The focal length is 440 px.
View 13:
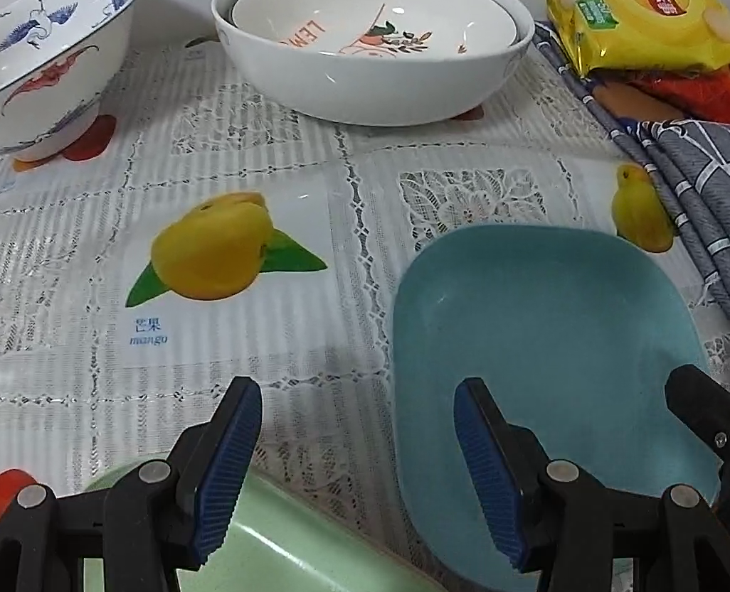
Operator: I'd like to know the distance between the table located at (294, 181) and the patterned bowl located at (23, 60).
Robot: About 0.26 meters apart.
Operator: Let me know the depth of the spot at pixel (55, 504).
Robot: The depth is 0.06 meters.
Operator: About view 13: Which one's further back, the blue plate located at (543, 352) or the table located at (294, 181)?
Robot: The table, by depth.
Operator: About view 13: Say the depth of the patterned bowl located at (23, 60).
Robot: Roughly 0.23 meters.
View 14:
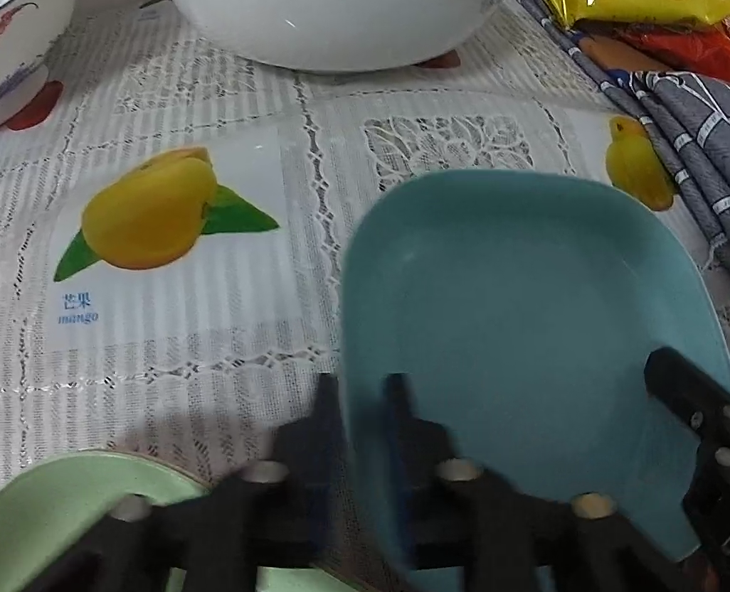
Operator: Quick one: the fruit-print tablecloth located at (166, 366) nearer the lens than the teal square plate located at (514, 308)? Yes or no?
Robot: yes
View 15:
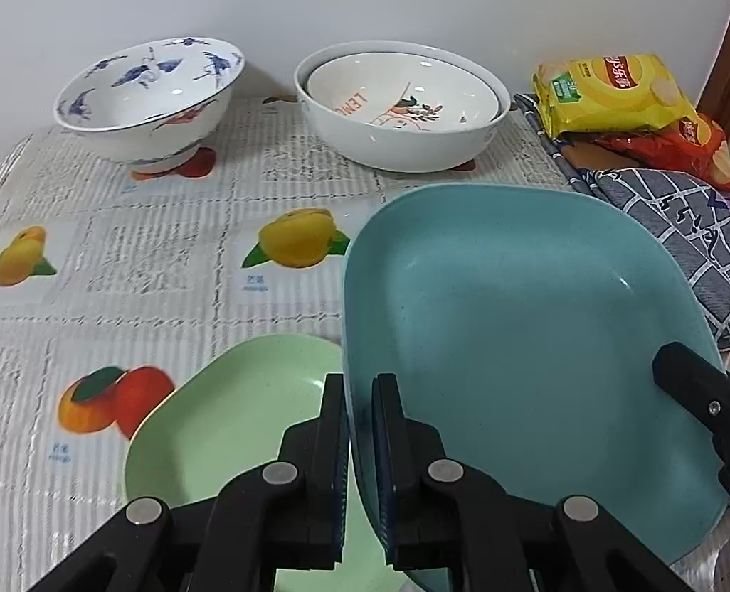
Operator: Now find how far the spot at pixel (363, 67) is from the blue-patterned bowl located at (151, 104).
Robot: Straight line: 0.23 meters.
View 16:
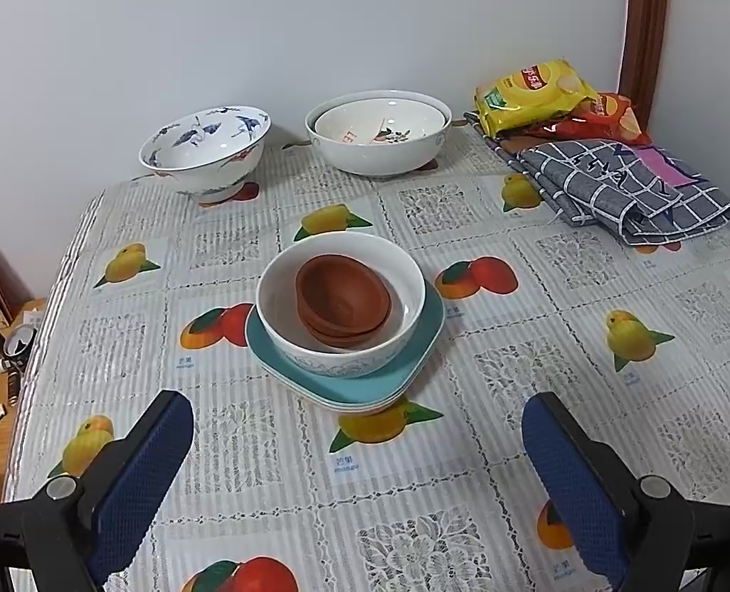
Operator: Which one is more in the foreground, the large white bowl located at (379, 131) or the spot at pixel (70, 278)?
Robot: Looks like the spot at pixel (70, 278).
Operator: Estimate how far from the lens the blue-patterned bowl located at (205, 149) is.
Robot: The camera is 0.58 meters from the blue-patterned bowl located at (205, 149).
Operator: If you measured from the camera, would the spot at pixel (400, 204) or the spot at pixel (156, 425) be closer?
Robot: The spot at pixel (156, 425) is closer to the camera.
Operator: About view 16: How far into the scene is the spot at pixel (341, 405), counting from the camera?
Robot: Roughly 0.29 meters from the viewpoint.
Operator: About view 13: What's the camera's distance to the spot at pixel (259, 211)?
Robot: It's about 0.19 meters away.
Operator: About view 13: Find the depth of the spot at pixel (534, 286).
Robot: Approximately 0.18 meters.
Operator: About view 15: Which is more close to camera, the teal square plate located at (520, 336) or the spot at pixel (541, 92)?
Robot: Closer: the teal square plate located at (520, 336)
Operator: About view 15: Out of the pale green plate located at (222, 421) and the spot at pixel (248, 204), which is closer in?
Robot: The pale green plate located at (222, 421).
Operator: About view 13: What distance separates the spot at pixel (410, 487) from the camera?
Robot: Somewhere near 0.12 meters.
